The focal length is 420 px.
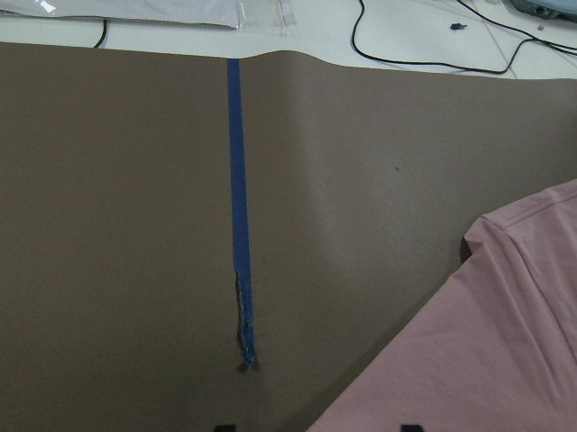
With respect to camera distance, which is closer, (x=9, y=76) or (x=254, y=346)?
(x=254, y=346)

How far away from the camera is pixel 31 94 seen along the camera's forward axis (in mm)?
301

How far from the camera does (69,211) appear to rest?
256 mm

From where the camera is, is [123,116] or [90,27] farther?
[90,27]

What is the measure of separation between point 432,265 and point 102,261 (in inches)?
8.10

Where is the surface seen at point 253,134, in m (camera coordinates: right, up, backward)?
(-0.026, 0.063, -0.314)

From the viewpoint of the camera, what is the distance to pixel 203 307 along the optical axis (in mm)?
237

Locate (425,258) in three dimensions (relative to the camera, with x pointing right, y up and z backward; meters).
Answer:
(0.091, -0.027, -0.279)

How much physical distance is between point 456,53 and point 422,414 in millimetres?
542

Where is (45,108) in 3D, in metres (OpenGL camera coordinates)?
(-0.172, 0.078, -0.295)

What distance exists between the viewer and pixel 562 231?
12.24 inches

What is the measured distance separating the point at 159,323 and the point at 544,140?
34.9 cm

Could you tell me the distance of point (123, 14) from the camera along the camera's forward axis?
0.52 meters

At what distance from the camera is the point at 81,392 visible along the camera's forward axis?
0.20 metres

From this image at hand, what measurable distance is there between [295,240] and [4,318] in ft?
0.54

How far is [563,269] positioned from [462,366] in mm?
116

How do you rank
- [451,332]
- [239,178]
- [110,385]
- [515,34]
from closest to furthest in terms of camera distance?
1. [110,385]
2. [451,332]
3. [239,178]
4. [515,34]

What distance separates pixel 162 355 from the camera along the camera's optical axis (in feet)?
0.72

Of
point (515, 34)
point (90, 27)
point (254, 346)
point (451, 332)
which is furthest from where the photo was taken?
point (515, 34)

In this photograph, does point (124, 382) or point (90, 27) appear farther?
point (90, 27)

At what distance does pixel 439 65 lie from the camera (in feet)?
1.91

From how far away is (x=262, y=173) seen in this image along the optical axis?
11.61 inches

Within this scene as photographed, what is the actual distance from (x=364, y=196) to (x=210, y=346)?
5.80 inches
